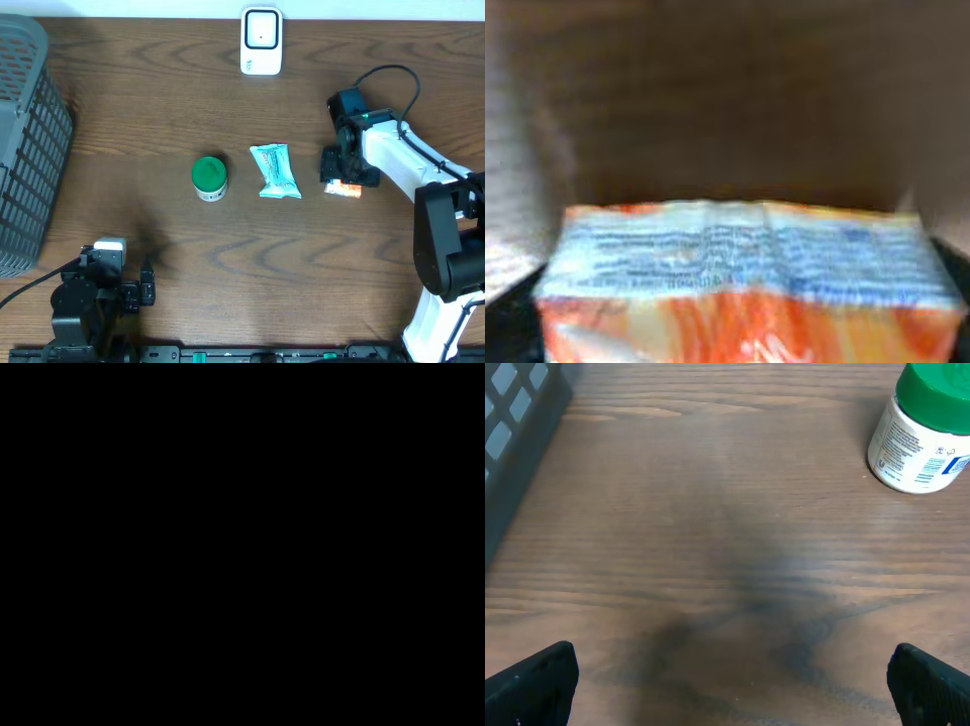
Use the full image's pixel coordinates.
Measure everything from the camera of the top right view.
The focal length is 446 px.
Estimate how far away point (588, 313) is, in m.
0.07
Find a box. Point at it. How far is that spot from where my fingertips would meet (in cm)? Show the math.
Where the fingertips would meet: pixel (736, 284), depth ~ 9.5 cm
Box: pixel (748, 286), depth ~ 6.8 cm
Ahead = object depth - fingertip depth = 6.8 - 9.5 = -2.7 cm
Right of the fingertips ~ 0.2 cm
Down from the fingertips ~ -0.9 cm
Total distance = sqrt(ahead**2 + right**2 + down**2) = sqrt((-2.7)**2 + 0.2**2 + (-0.9)**2) = 2.9 cm
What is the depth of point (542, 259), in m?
0.10
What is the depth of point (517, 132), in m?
0.09
